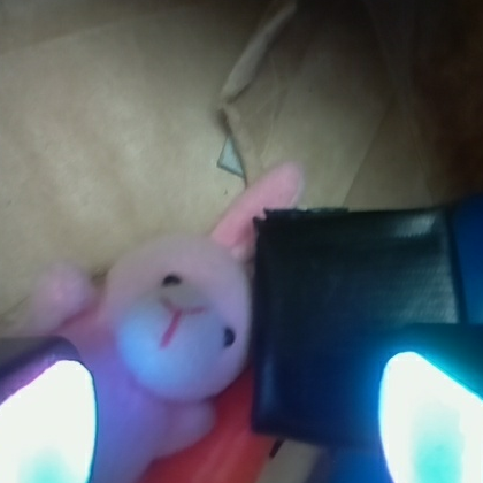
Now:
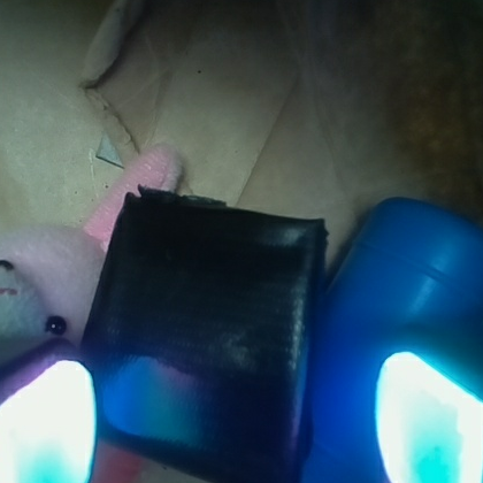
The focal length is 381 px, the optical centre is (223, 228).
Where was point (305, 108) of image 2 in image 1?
[399, 125]
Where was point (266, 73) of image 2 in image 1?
[366, 92]
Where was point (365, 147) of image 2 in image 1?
[451, 160]
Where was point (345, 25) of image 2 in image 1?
[440, 53]
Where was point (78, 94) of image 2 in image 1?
[202, 107]
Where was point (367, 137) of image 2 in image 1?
[454, 151]
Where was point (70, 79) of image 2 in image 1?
[195, 94]
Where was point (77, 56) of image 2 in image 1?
[201, 72]
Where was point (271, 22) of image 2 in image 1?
[371, 47]
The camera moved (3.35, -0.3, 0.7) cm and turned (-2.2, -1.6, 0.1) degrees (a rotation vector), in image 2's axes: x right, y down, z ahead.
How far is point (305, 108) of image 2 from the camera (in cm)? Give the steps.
In image 1: (399, 125)
Lens distortion: small
Corrected for the turn = (399, 125) rotated by (2.2, 1.6, -0.1) degrees = (414, 107)
Parallax in x = 414 - 305 = 109 px
Pixels from centre = 414 - 223 = 191 px
Depth = (focal length · move right - pixels from centre · move ahead) / parallax = (381 · 3.35 - 191 · 0.7) / 109 = (1276.35 - 133.7) / 109 = 1142.65 / 109 = 10.5 cm
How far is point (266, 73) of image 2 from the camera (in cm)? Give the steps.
In image 1: (366, 92)
Lens distortion: small
Corrected for the turn = (366, 92) rotated by (2.2, 1.6, -0.1) degrees = (380, 73)
Parallax in x = 380 - 266 = 114 px
Pixels from centre = 380 - 223 = 157 px
Depth = (focal length · move right - pixels from centre · move ahead) / parallax = (381 · 3.35 - 157 · 0.7) / 114 = (1276.35 - 109.9) / 114 = 1166.45 / 114 = 10.2 cm
